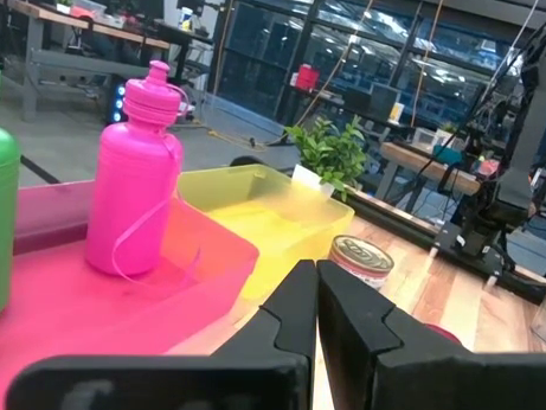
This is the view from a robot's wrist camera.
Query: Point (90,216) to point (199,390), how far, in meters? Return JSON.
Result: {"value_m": 0.376}
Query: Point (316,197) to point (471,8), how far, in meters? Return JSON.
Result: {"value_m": 4.121}
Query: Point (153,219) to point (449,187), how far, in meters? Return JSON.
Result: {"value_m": 1.752}
